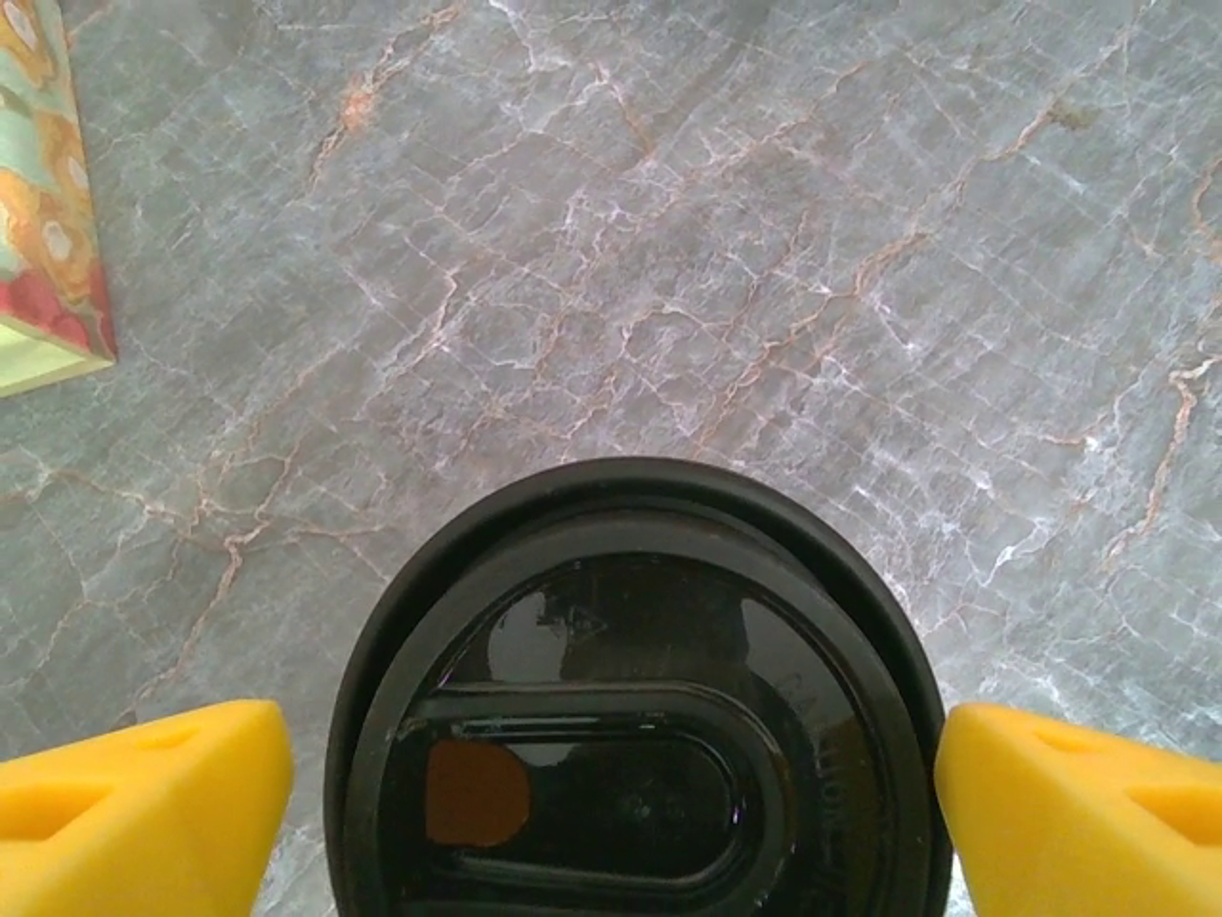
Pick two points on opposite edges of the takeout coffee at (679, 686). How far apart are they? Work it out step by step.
Actual span ≈ 8.0 cm
Endpoints: (340, 686), (936, 686)
Apparent span = 936 − 340 = 596 px
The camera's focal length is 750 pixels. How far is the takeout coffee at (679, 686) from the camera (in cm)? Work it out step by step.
Depth = focal length × actual span / apparent span = 750 × 8.0 / 596 = 10.1 cm
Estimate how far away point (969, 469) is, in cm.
22.1
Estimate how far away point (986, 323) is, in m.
0.23
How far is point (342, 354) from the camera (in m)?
0.24
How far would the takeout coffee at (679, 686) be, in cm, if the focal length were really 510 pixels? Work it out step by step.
Depth = focal length × actual span / apparent span = 510 × 8.0 / 596 = 6.8 cm
